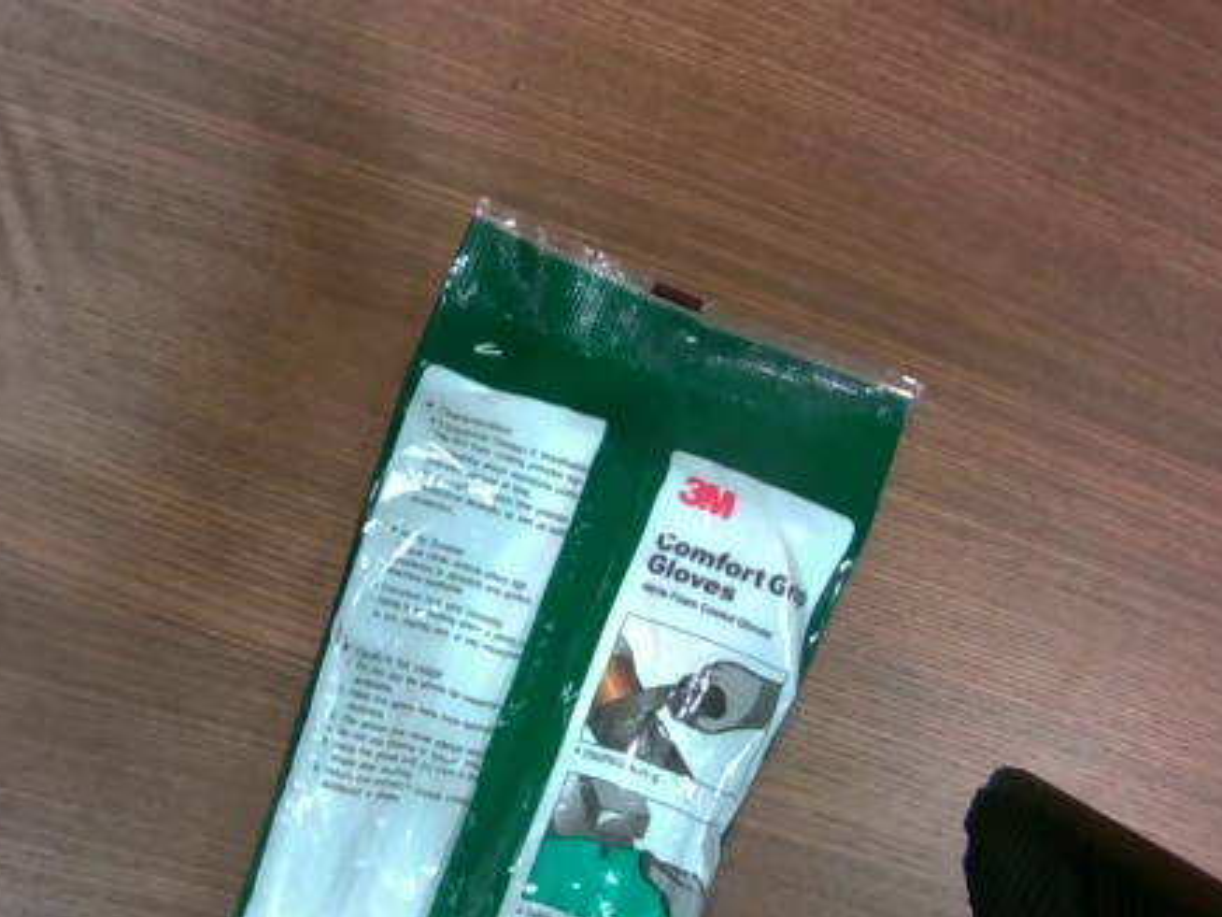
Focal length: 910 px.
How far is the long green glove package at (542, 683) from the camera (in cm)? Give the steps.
Real size ≈ 12.7 cm
Opposite edges: (337, 600), (757, 771)
Size in the image = √((757 - 337)² + (771 - 600)²) = 453 px
Distance = focal length × real size / size in the image = 910 × 12.7 / 453 = 25.5 cm
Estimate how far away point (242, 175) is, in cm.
24.8
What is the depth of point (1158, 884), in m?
0.071
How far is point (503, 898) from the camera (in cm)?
25.1
